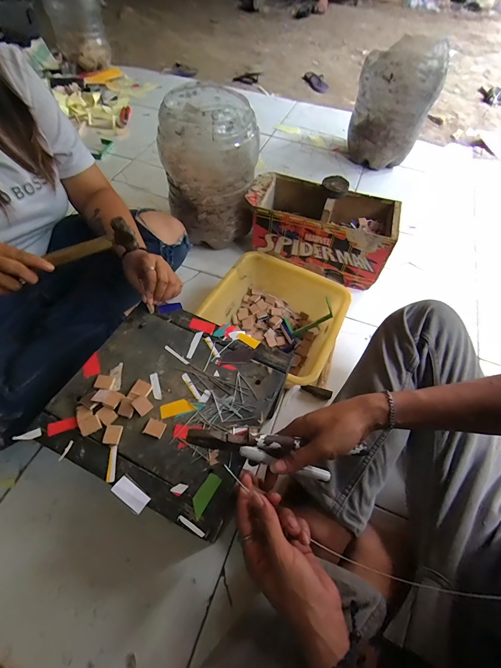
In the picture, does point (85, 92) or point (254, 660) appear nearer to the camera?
point (254, 660)

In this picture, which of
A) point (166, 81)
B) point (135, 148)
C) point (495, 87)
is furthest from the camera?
point (495, 87)

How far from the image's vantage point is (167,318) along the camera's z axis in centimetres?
52.3

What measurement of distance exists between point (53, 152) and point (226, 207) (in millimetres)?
372

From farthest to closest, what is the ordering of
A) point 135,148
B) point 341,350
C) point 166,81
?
point 166,81 → point 135,148 → point 341,350

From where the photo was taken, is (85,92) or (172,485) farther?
(85,92)

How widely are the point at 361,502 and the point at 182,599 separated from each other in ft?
1.026

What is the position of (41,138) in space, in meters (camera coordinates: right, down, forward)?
(-0.351, -0.328, 0.524)

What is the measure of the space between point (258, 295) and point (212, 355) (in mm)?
323

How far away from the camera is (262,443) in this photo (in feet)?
1.228

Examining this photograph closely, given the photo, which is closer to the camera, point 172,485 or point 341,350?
point 172,485

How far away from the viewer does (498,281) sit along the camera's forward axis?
33.15 inches

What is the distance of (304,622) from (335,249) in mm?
699

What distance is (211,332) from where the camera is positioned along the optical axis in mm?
512

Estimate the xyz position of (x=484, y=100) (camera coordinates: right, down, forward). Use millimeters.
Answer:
(1193, -1191, 1588)

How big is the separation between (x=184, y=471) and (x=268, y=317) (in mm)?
435

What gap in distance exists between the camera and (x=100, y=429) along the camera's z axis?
0.415 metres

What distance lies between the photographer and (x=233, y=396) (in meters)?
0.453

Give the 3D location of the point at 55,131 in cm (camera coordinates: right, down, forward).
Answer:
(-34.2, -35.5, 54.8)

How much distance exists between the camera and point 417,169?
1177mm

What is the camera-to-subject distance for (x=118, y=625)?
1.511 feet

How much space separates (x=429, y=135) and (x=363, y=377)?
140.5 cm

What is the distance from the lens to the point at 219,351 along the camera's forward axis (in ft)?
1.623
